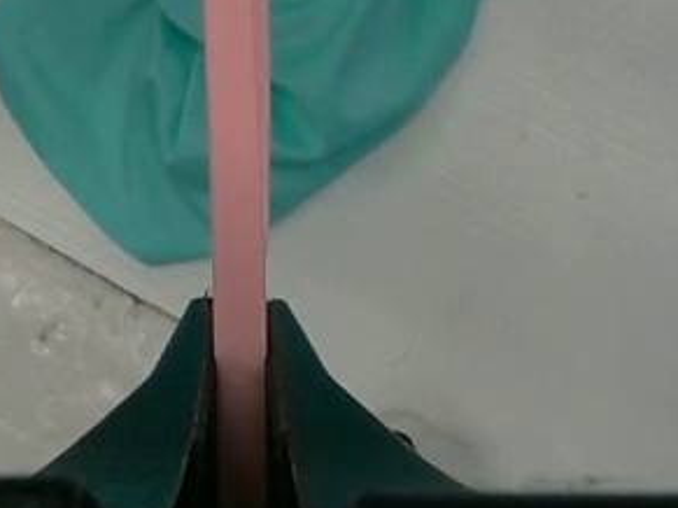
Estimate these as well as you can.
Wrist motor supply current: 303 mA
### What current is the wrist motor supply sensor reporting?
The wrist motor supply current is 303 mA.

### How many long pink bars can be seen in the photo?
Just one

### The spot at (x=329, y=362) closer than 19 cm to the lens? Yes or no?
No

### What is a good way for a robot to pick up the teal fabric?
Pinch a fold and lift gently

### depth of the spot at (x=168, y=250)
45.9 cm

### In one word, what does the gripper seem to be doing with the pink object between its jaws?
Holding

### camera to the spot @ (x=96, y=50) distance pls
46.4 cm

